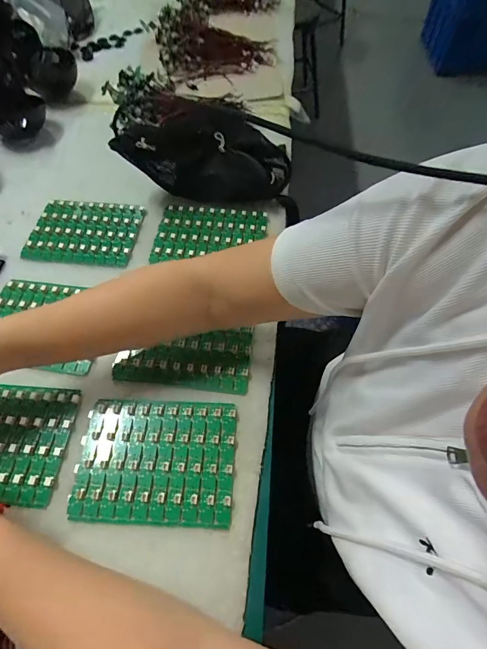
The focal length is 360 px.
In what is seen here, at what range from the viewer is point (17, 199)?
0.62 metres

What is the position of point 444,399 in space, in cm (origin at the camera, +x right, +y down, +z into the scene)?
(13.9, 5.2, 24.9)

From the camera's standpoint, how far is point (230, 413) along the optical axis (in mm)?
413

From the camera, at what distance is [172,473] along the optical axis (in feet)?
1.26

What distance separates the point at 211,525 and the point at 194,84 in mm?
825

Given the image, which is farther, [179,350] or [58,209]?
[58,209]

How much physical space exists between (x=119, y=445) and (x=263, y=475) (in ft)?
0.53

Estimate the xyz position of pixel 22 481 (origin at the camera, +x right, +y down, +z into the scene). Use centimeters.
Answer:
(-23.4, 16.6, 38.1)

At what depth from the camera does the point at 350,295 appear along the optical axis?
292 millimetres

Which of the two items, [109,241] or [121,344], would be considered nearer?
[121,344]

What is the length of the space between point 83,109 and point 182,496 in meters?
0.74

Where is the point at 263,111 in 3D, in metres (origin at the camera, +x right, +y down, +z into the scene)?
(0.042, -0.445, 0.751)

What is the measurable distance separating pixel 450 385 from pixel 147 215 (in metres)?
0.49

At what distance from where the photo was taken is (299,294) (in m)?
0.31

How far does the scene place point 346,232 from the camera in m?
0.28

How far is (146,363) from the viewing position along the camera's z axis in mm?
449

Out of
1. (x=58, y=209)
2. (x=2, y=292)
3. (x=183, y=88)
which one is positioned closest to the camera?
(x=2, y=292)

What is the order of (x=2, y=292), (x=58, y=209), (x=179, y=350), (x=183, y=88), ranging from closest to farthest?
(x=179, y=350), (x=2, y=292), (x=58, y=209), (x=183, y=88)

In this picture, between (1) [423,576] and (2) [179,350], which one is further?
(2) [179,350]

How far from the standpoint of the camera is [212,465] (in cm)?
38.6

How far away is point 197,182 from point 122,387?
1.162ft

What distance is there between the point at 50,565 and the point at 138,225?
1.466ft

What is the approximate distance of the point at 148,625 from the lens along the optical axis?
10.83 inches
